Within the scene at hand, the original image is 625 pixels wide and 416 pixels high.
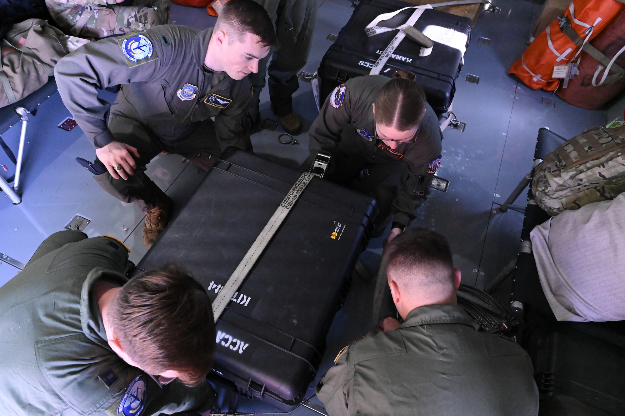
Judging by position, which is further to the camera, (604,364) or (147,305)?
(604,364)

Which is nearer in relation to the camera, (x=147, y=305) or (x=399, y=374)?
(x=147, y=305)

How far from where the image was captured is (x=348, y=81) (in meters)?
1.80

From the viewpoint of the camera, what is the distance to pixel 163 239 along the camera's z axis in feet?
4.39

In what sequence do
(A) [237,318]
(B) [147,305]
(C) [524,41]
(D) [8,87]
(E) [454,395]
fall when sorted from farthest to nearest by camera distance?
(C) [524,41]
(D) [8,87]
(A) [237,318]
(E) [454,395]
(B) [147,305]

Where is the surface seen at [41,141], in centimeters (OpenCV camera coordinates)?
(-180, -44, 235)

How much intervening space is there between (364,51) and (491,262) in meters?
1.49

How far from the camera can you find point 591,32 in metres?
2.51

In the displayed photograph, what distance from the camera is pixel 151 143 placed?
1853 millimetres

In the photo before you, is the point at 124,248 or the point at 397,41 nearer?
the point at 124,248

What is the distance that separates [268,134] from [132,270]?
55.7 inches

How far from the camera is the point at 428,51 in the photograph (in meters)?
2.15

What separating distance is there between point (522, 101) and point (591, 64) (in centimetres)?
48

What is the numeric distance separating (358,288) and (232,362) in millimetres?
960

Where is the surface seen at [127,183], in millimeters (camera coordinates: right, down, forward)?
(-919, -119, 1757)

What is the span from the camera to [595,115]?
2834 millimetres

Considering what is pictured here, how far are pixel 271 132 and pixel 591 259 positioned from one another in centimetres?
197

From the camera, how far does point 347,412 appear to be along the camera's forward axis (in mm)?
1131

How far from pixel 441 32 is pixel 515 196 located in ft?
3.78

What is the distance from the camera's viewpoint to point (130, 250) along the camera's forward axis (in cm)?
199

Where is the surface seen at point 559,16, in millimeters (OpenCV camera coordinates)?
(1914, -1482, 2744)

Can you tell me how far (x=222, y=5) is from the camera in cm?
167

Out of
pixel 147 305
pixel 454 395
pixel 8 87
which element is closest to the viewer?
pixel 147 305
